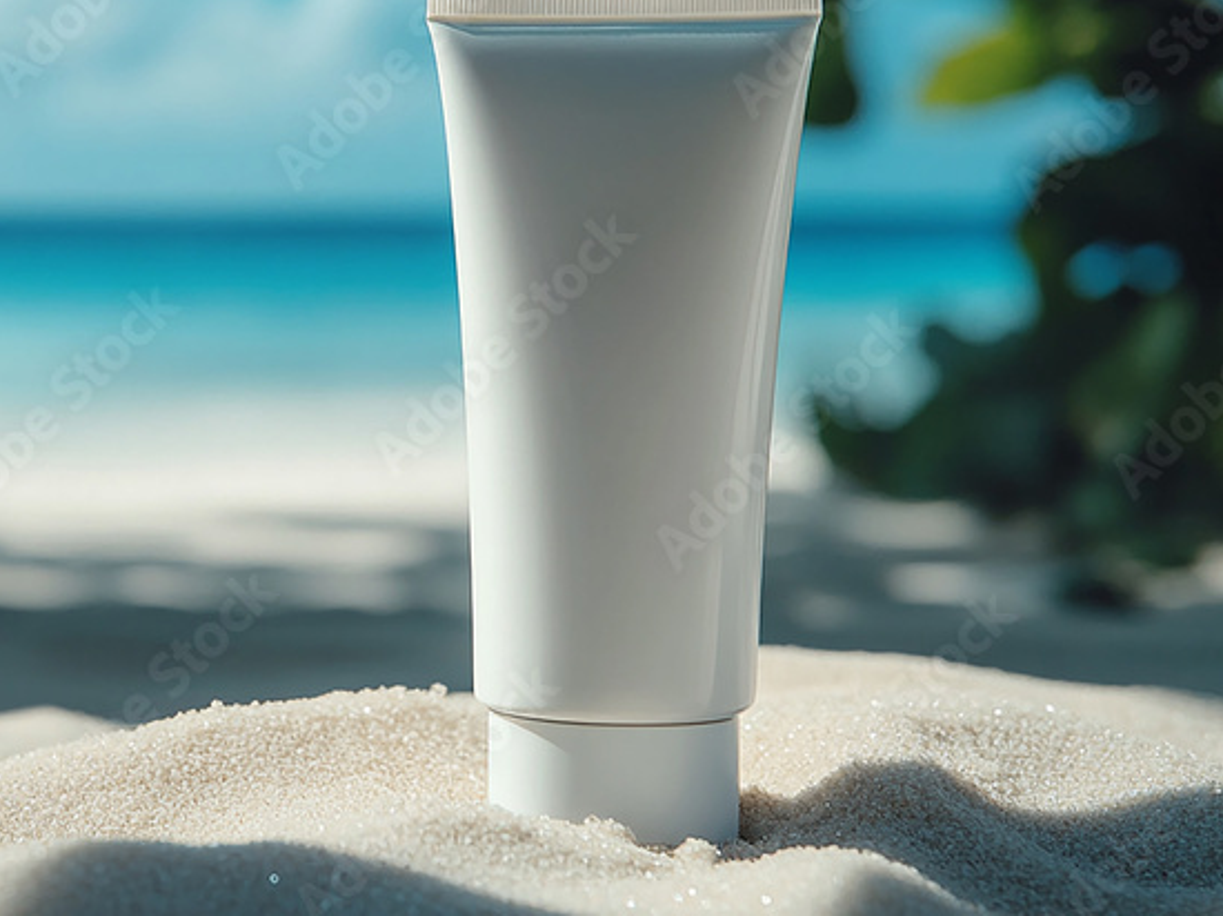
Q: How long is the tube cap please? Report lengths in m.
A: 0.045 m end to end.
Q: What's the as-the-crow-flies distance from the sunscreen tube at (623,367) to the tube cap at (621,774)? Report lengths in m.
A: Best guess: 0.072 m.
